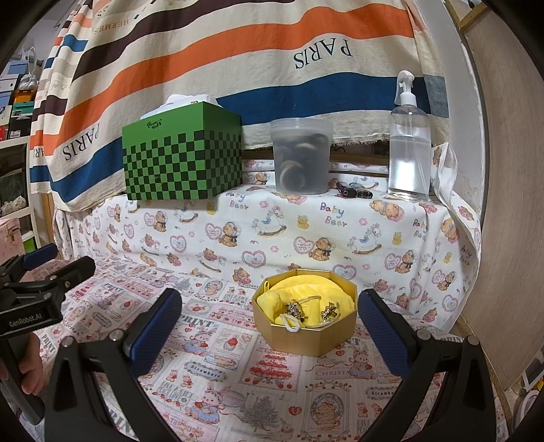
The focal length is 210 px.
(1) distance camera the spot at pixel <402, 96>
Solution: approx. 218mm
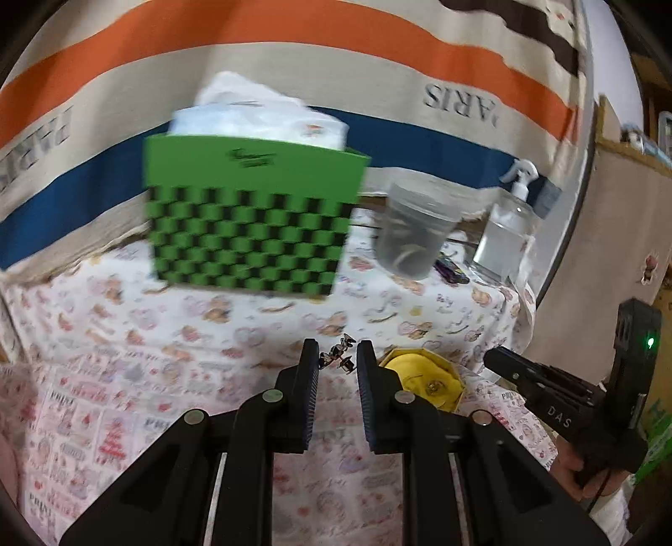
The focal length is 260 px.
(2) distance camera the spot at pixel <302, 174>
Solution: approx. 176mm
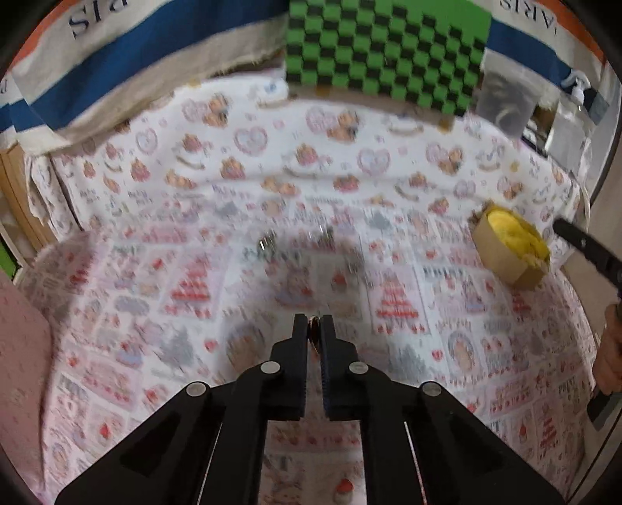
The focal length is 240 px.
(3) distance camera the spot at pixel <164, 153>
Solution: approx. 223mm
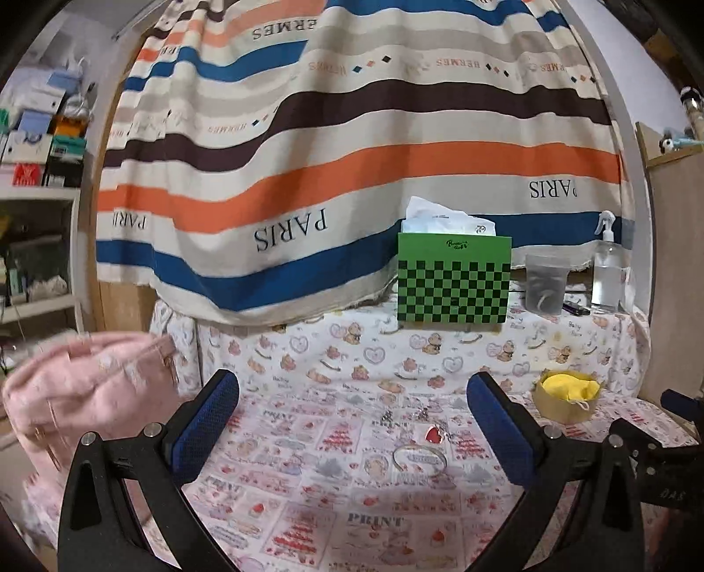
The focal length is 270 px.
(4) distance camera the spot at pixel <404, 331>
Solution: approx. 422mm
